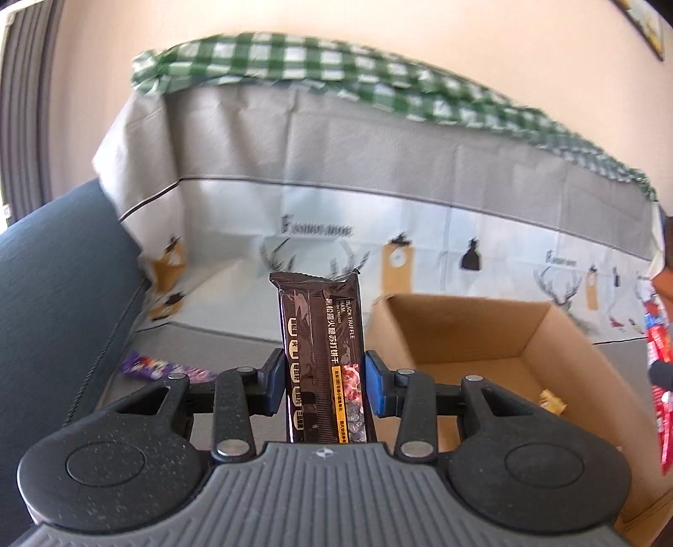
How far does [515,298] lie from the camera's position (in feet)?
1.94

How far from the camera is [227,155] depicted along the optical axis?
0.45m

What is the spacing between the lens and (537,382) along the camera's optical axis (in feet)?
1.19

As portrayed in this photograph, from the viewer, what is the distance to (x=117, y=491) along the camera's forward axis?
0.04 m

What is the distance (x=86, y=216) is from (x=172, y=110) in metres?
0.24

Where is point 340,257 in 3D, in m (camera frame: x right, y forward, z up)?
(0.023, 0.554, 0.043)

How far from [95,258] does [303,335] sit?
0.29m

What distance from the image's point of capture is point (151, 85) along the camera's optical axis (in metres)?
0.37

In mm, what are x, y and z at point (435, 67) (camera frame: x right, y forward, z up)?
(228, 515, 449)

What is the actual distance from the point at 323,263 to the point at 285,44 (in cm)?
40.4

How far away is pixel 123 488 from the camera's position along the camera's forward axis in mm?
41

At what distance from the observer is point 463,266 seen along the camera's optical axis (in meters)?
0.59

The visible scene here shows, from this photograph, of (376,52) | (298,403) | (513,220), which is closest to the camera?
(298,403)

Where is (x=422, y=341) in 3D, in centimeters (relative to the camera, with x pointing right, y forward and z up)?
(11.4, 35.7, -7.1)

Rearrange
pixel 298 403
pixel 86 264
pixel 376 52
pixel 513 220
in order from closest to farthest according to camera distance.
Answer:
pixel 298 403 < pixel 86 264 < pixel 376 52 < pixel 513 220

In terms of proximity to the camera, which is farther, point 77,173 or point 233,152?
point 77,173

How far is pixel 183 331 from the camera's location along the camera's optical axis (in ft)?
1.24

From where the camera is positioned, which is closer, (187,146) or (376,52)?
(187,146)

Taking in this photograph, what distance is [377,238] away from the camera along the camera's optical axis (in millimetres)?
555

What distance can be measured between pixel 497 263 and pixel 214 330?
1.861 ft

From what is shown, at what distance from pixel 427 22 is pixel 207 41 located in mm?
494

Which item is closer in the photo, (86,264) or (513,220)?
(86,264)

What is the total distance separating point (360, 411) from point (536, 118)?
2.445 ft
